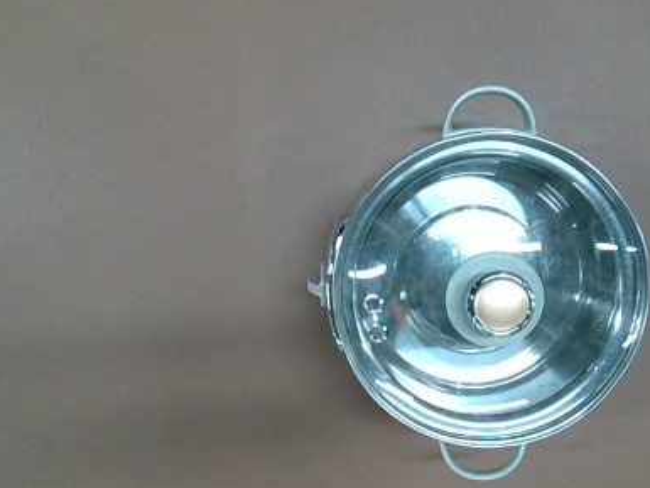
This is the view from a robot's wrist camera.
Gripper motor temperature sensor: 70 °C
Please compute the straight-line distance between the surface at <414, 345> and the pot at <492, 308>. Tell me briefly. Estimated: 14.1 cm.
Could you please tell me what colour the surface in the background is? The surface is a greyish brown.
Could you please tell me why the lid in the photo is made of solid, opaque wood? The lid is actually transparent, so the inside can be seen through it.
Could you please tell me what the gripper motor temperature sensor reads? The gripper motor temperature sensor reads 70 °C.
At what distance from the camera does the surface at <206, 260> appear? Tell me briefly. Depth: 64.4 cm.
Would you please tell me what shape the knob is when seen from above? The knob looks round from above.
